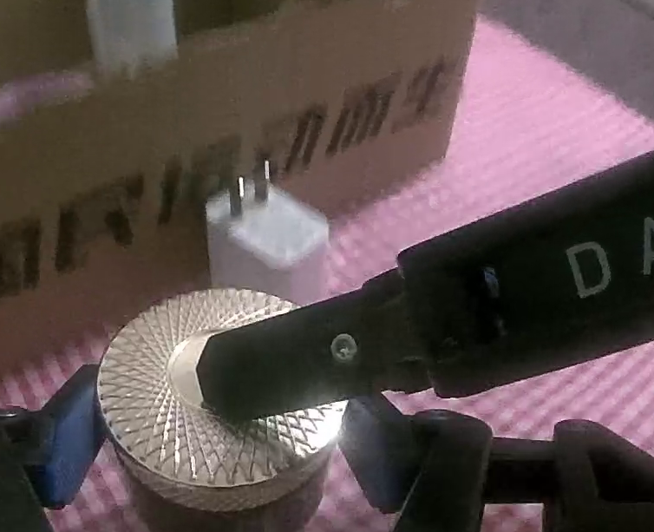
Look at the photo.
Input: Which is nearer in depth, pixel (566, 146) or pixel (68, 147)?
Output: Pixel (68, 147) is in front.
Input: How far off is pixel (500, 414) from whoever took this picture? Measure in centimetres.
Output: I'd say 23.2cm.
Input: Which is further into the scene, pixel (167, 513) or pixel (342, 524)?
Output: Pixel (342, 524), I'd say.
